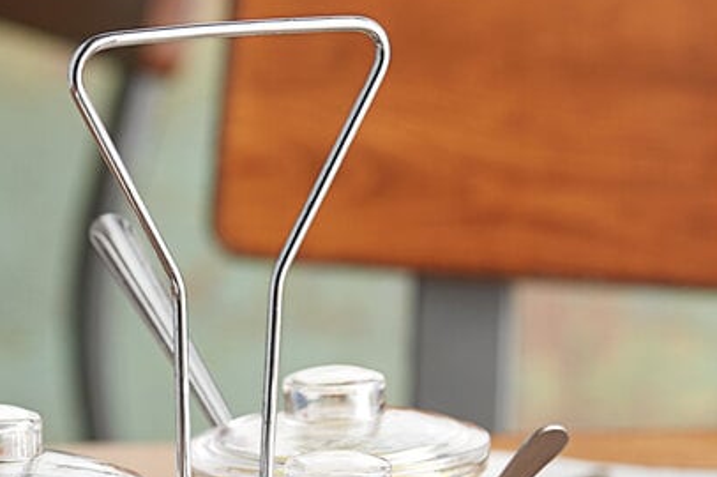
Measured point to point, the stainless steel spoon seen at 154,306 and the metal ring holder seen at 267,440 are 7 cm apart.
